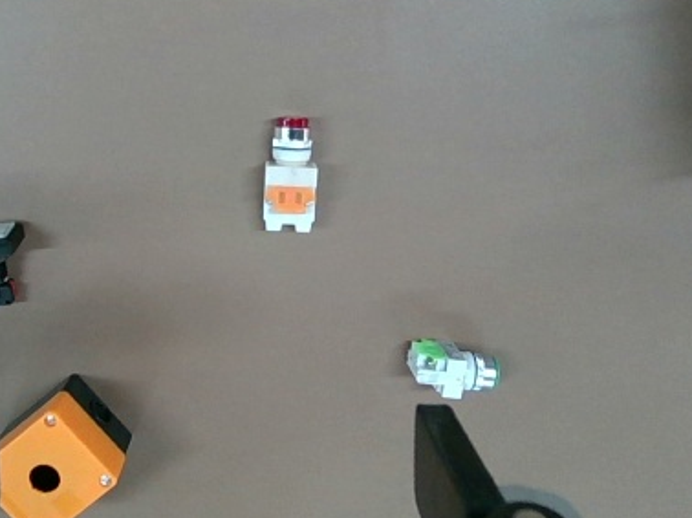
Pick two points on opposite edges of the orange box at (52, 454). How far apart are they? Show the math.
Actual span ≈ 7.9 cm
Edge pixels: (20, 418), (94, 502)
Span in the image = sqrt((94 - 20)^2 + (502 - 418)^2) = 112 px
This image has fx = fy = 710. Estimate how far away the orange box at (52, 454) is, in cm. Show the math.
Depth = focal length * actual span / span in the image = 710 * 7.9 / 112 = 50.1 cm
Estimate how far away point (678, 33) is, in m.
0.514
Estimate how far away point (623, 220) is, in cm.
53.4
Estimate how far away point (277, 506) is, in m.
0.571
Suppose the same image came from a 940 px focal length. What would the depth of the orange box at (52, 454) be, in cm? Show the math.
Depth = focal length * actual span / span in the image = 940 * 7.9 / 112 = 66.3 cm
